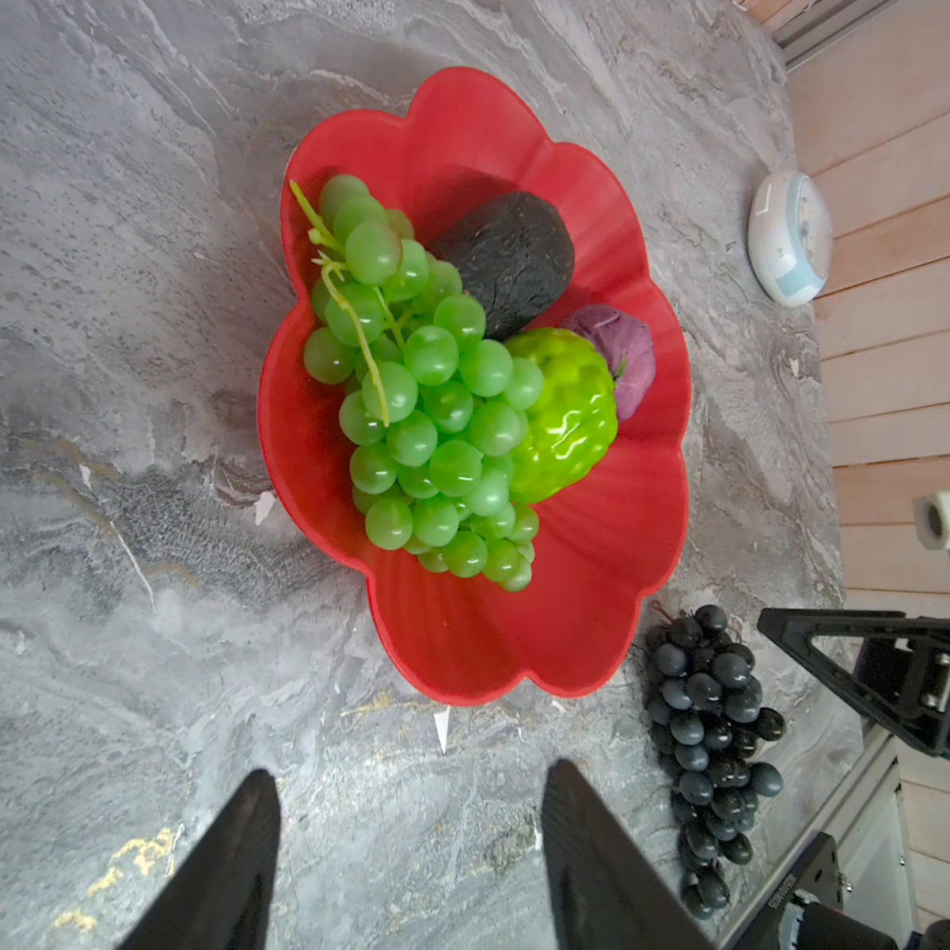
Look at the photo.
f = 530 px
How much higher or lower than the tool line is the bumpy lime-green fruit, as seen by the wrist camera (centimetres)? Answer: up: 0.9
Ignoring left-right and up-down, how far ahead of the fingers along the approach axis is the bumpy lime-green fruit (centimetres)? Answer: 13.7
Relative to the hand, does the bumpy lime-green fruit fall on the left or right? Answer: right
